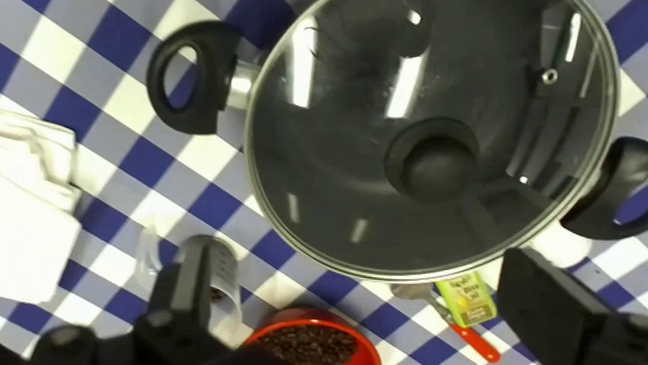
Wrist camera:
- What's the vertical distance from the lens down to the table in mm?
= 450
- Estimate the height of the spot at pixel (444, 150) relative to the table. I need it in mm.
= 151
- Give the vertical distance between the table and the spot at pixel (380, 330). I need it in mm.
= 0
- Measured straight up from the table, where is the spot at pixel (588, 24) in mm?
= 104
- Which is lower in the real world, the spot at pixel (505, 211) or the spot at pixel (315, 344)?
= spot at pixel (315, 344)
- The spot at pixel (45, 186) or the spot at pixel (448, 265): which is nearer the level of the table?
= spot at pixel (45, 186)
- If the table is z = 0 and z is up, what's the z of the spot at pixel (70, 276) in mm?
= 0
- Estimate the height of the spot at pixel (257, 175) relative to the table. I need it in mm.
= 105
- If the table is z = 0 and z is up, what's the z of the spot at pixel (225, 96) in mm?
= 100
